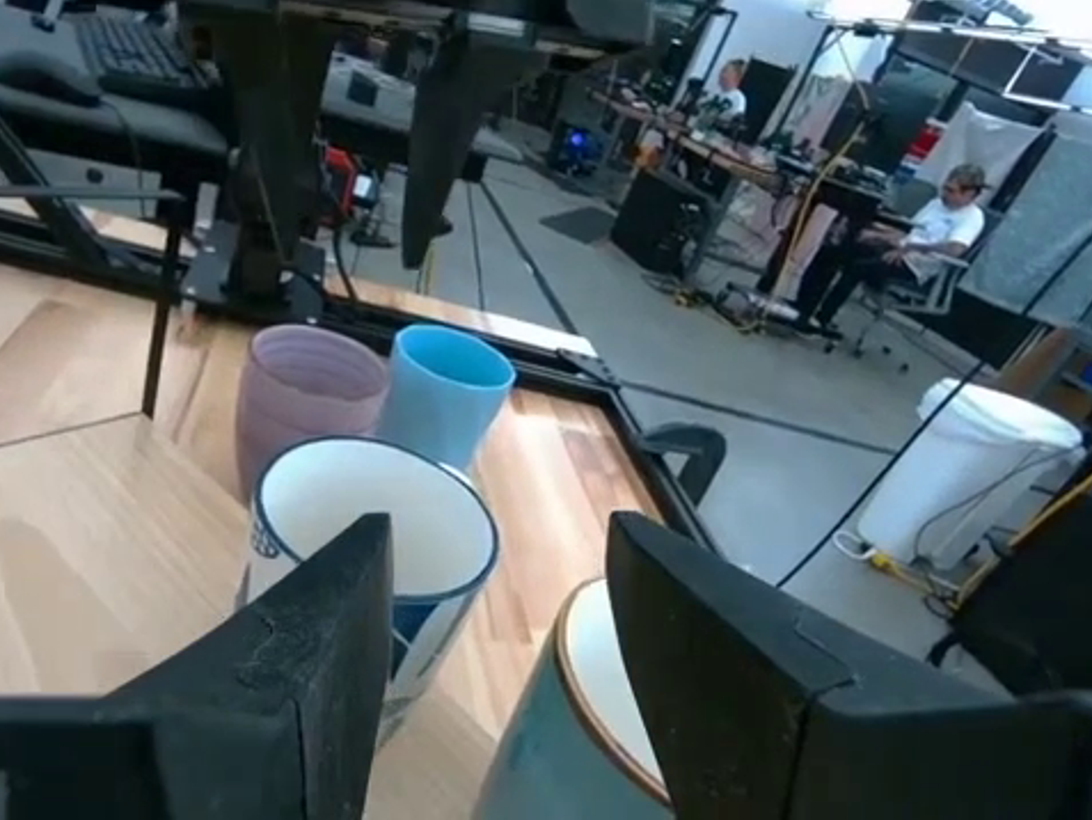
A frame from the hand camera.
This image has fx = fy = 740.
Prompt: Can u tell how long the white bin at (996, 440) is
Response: About 668 millimetres

